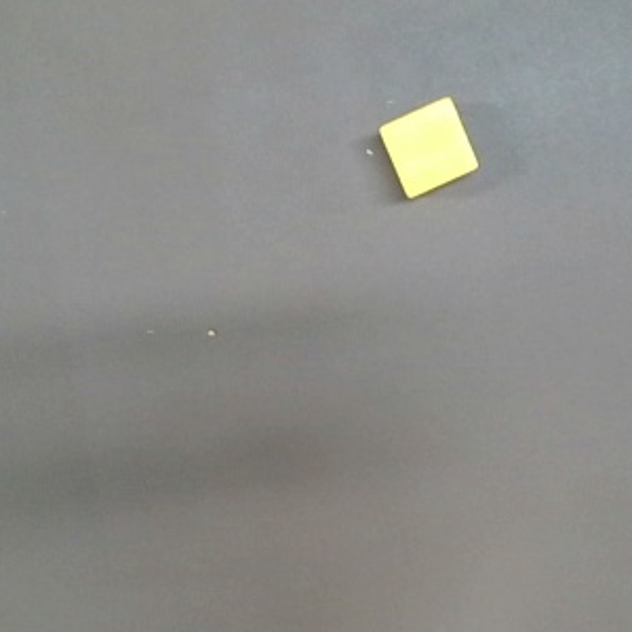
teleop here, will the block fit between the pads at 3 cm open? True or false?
false
